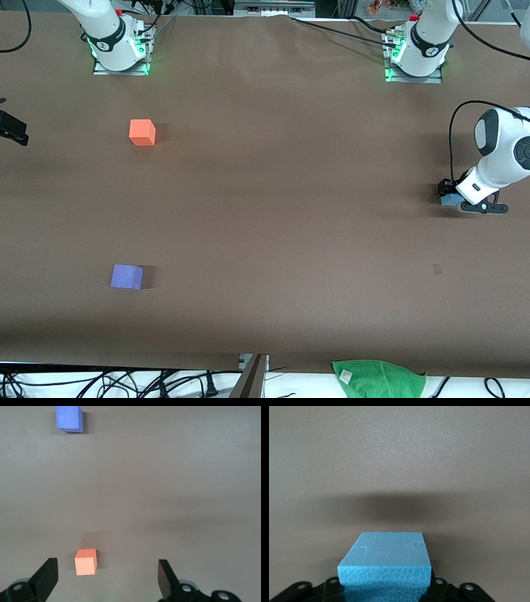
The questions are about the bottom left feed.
the purple block near [70, 418] approach depth from the gripper tips (centimeters) = 32.2
the purple block near [70, 418] offset from gripper (L/R) (centimeters) = 12.2 left
measured depth of the orange block near [85, 561] (centimeters) = 55.1
Up/down (gripper camera) from the gripper's centerline to the purple block near [70, 418] = up
the orange block near [85, 561] sideways correction (centimeters) = 10.0 left
